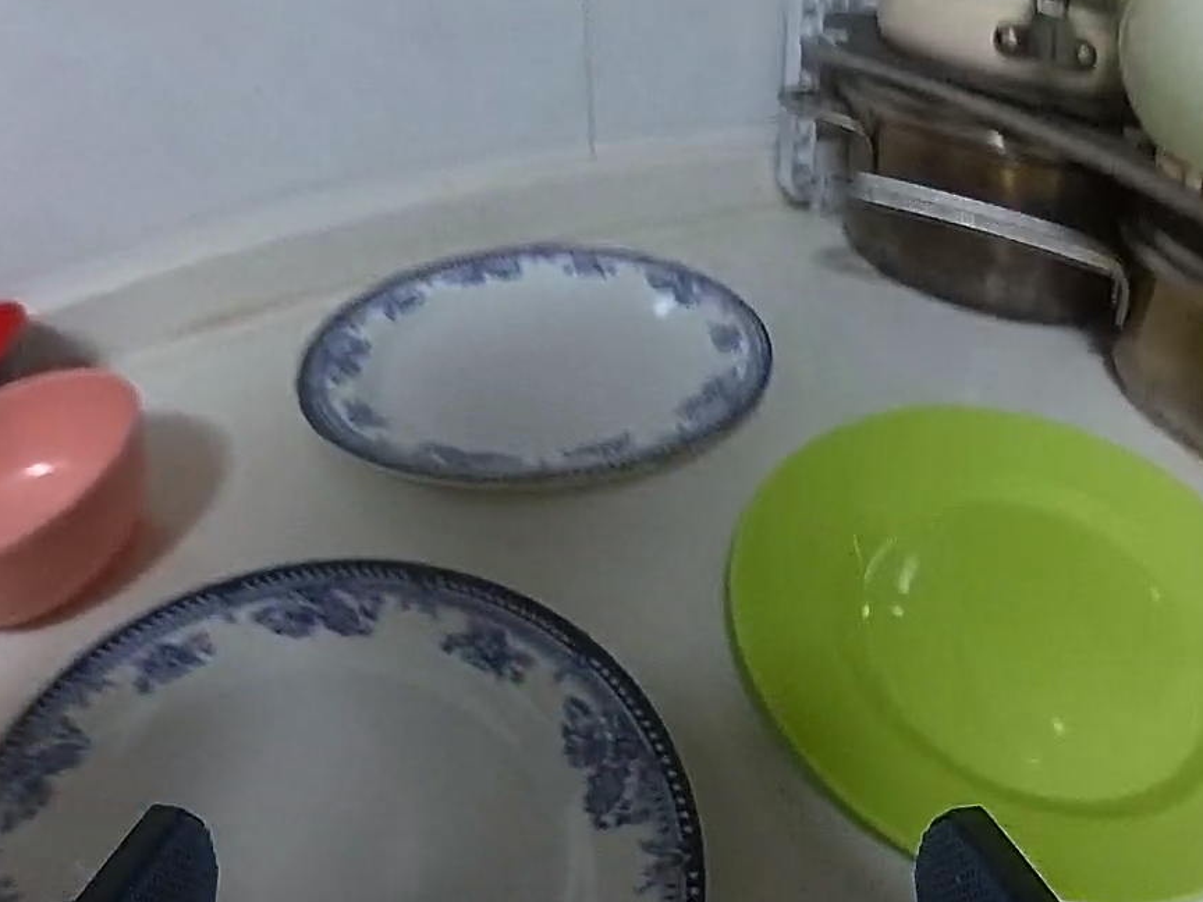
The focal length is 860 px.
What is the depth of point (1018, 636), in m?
0.256
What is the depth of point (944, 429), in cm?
31.6
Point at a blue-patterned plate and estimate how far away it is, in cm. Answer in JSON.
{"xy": [518, 362], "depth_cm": 39.7}
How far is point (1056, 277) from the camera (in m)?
0.394
